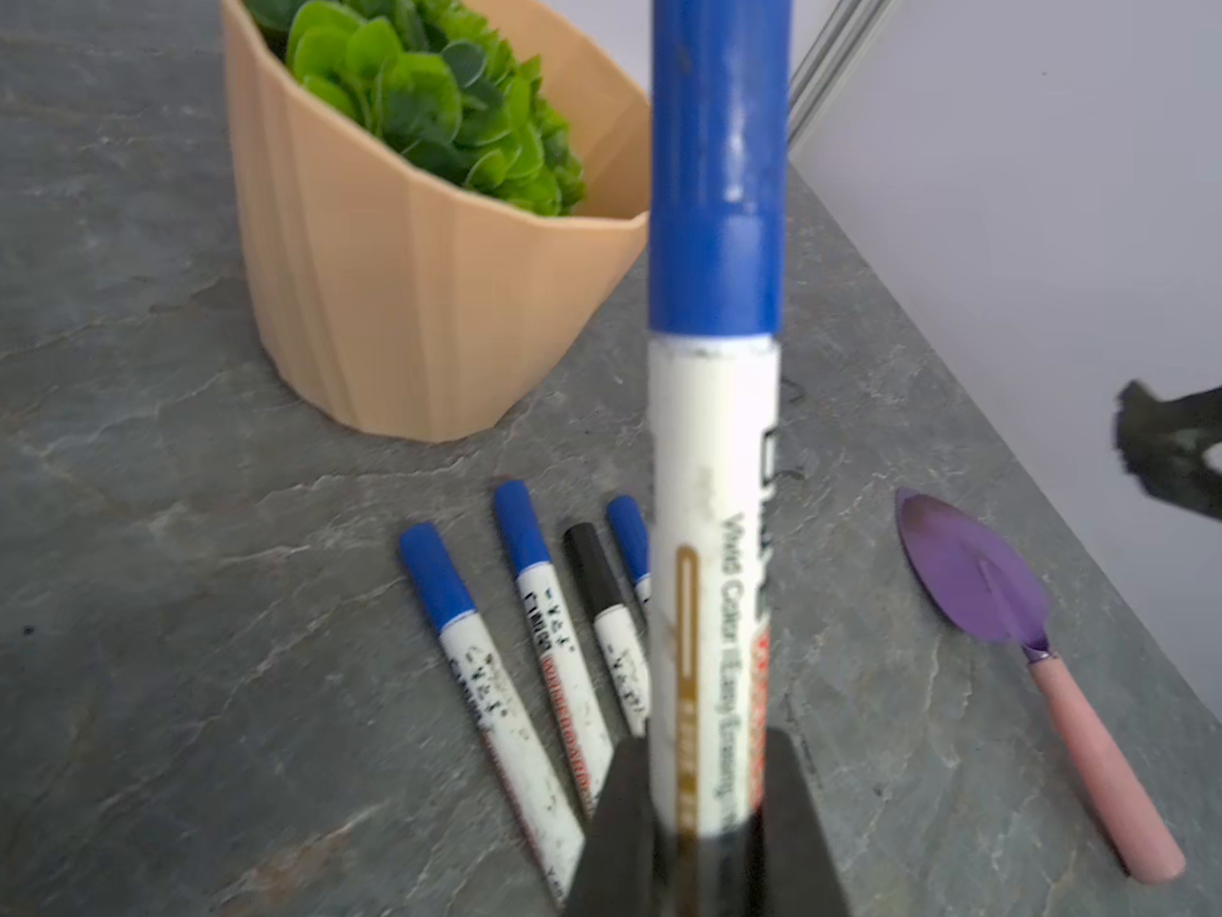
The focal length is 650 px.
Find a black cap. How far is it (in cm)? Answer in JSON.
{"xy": [590, 564], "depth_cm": 24.9}
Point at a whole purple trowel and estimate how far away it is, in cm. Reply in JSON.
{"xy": [983, 588], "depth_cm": 35.4}
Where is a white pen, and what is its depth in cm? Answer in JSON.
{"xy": [532, 786], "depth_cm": 19.2}
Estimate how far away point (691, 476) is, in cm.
6.3
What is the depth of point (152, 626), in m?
0.178
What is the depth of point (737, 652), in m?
0.069
